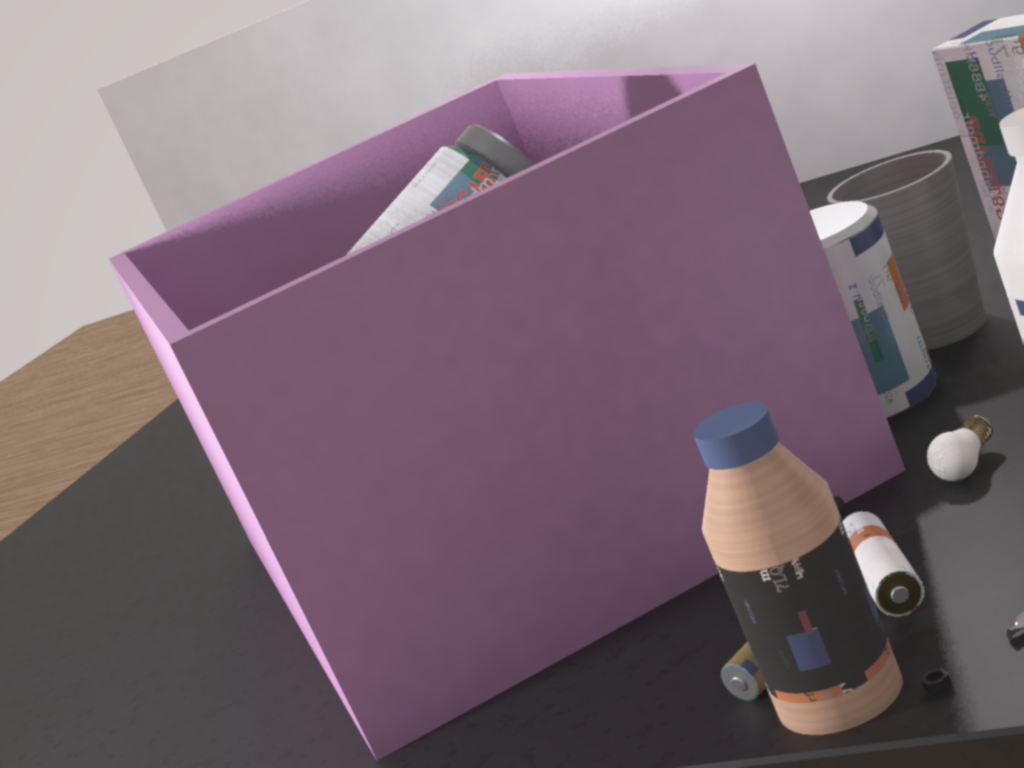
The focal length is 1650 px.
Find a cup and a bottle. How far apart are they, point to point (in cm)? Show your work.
Cup: pixel (925, 240), depth ≈ 94.0 cm
Bottle: pixel (793, 577), depth ≈ 62.0 cm
Gap in the image plane ≈ 20.2 cm
Depth gap = 94.0 - 62.0 = 32.0 cm
Distance = √(gap in the image plane² + depth gap²) = √(20.2² + 32.0²) = 37.8 cm
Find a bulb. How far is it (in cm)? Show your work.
Location: (959, 449)
Edge pixels: (952, 432), (973, 468)
Size in the image = √((973 - 952)² + (468 - 432)²) = 42 px
Actual size ≈ 2.0 cm
Depth = focal length × actual size / size in the image = 1650 × 2.0 / 42 = 78.6 cm
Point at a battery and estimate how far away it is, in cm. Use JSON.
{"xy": [883, 565], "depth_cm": 70.4}
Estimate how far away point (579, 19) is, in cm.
147.3
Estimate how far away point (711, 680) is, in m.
0.717
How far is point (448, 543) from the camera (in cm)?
76.6
